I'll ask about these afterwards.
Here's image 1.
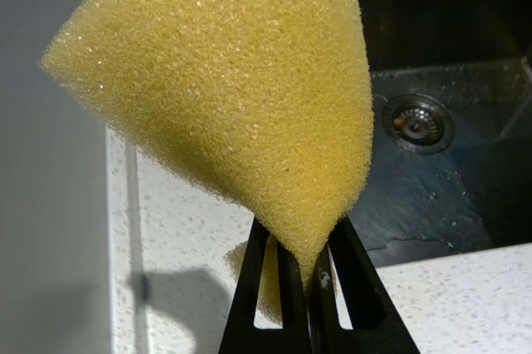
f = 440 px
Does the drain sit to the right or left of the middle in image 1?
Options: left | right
right
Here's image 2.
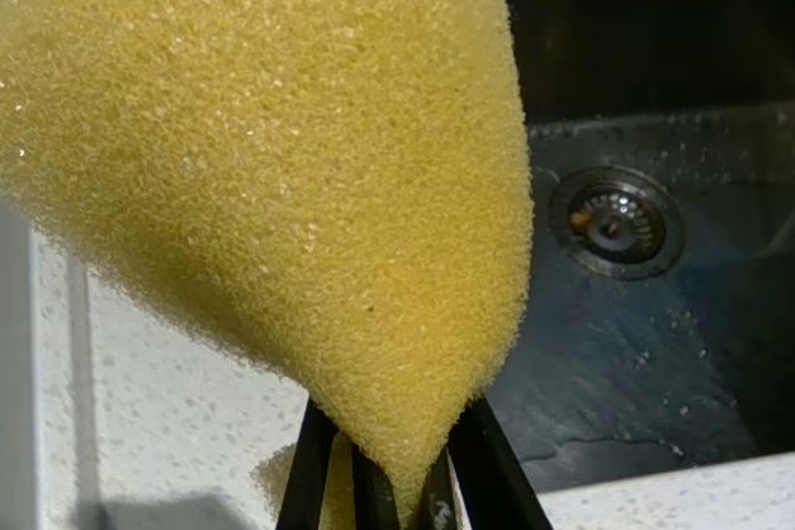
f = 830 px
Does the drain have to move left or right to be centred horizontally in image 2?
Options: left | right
left
